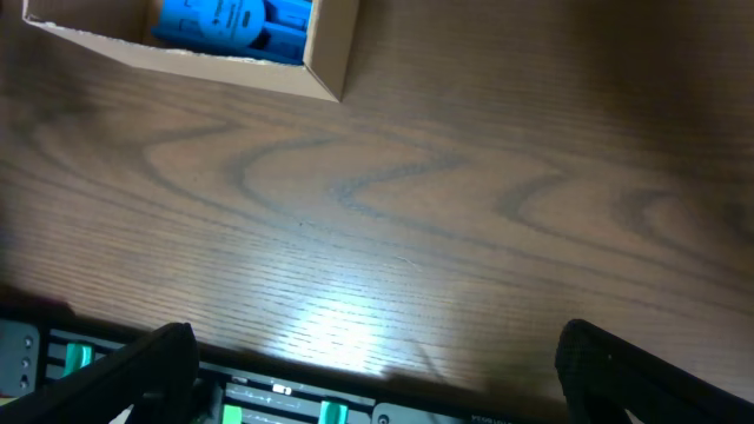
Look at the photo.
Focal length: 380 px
**Question:** what's the in-plane offset to the blue clip from the tool tip's line
I need it in mm.
**Answer:** 98 millimetres left, then 77 millimetres up

**Question:** Given the gripper's current pointing direction, how far ahead of the fingertips is the blue clip? I need it in mm.
**Answer:** 257 millimetres

